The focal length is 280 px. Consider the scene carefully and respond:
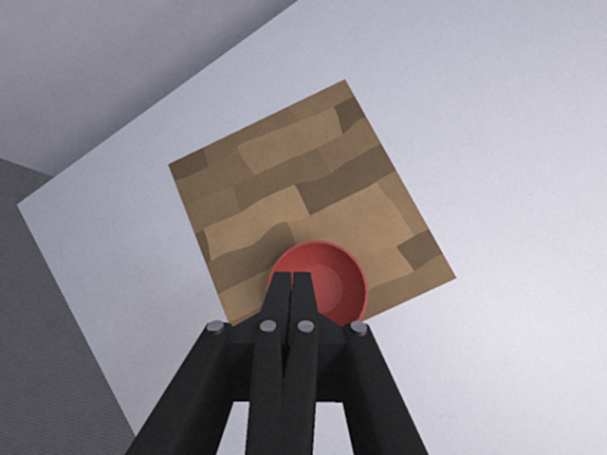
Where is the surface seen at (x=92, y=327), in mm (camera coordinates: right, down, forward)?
(-301, 143, 396)

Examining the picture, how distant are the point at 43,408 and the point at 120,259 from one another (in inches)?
60.73

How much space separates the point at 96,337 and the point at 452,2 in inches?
28.42

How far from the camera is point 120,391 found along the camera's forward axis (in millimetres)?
378

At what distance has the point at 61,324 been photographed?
136.6cm

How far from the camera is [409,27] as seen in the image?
1.387ft

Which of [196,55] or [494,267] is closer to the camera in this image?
[494,267]

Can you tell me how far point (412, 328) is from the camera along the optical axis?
35.4cm

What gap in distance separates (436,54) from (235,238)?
0.401 metres

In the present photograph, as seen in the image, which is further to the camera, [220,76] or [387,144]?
[220,76]

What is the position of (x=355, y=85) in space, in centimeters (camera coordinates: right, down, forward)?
(7.7, -21.3, 41.6)

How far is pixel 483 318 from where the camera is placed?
0.348 metres

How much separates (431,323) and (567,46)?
43.6 centimetres

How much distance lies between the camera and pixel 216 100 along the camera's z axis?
0.435 m

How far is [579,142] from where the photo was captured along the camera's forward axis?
37.0 cm

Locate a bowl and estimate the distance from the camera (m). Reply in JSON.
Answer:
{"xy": [329, 279], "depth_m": 0.369}

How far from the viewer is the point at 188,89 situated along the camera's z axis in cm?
44.4

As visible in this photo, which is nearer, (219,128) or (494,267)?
(494,267)
